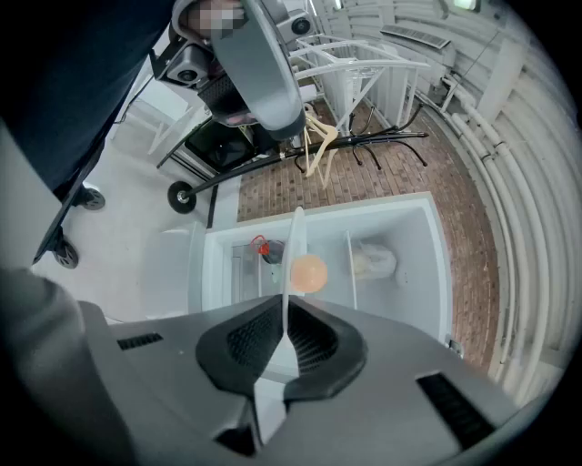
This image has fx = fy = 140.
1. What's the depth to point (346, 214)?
about 14.7 inches
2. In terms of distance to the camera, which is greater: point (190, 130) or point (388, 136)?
point (190, 130)
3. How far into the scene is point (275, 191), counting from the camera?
about 45.2 inches
